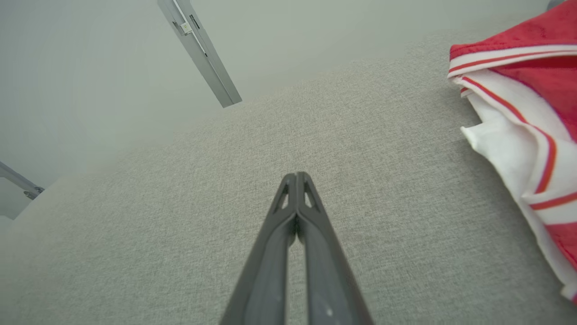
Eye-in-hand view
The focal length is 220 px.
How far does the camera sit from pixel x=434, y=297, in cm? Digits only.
12.0

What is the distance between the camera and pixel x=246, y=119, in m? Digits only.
0.329

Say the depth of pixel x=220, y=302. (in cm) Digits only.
15.6

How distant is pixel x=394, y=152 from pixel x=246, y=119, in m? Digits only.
0.212

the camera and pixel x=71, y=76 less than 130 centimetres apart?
Yep

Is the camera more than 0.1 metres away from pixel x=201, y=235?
Yep

